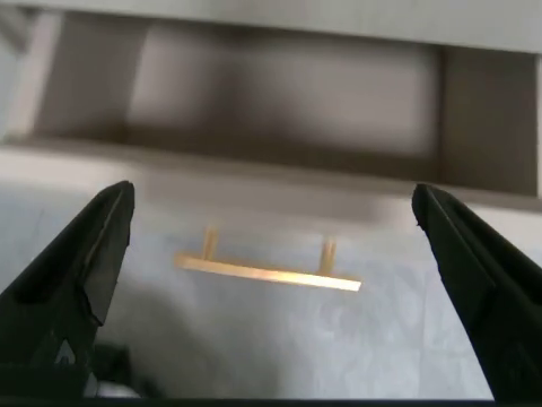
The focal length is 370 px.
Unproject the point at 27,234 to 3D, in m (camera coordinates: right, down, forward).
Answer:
(-0.479, 0.061, 0.695)

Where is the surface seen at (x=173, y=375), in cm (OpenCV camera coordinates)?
(-18.1, 32.0, 67.2)

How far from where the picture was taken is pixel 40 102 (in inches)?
10.49

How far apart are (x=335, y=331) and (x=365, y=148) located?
1.347 ft

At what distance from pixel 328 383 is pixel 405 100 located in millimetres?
522

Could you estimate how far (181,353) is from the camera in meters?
0.674

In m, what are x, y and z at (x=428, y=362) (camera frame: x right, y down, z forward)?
(0.283, 0.287, 0.680)

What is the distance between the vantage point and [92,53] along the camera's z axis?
31.7 centimetres

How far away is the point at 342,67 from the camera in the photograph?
40.9 cm

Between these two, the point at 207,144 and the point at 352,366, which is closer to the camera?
the point at 207,144

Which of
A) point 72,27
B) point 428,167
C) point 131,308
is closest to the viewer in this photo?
point 72,27

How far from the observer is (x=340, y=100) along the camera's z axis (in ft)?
1.327

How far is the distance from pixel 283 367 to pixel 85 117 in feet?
1.815

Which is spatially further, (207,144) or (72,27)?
(207,144)

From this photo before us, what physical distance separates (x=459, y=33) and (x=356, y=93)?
209 mm

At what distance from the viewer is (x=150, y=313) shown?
2.217ft

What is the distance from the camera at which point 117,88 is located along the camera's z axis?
371 mm

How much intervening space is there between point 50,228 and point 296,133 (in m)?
0.562

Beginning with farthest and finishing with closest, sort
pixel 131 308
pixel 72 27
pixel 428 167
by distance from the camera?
pixel 131 308
pixel 428 167
pixel 72 27

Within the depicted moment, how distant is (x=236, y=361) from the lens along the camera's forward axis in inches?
26.67

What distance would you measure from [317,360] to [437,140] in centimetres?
46.4

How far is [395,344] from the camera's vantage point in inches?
26.91

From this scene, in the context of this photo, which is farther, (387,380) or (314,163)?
(387,380)
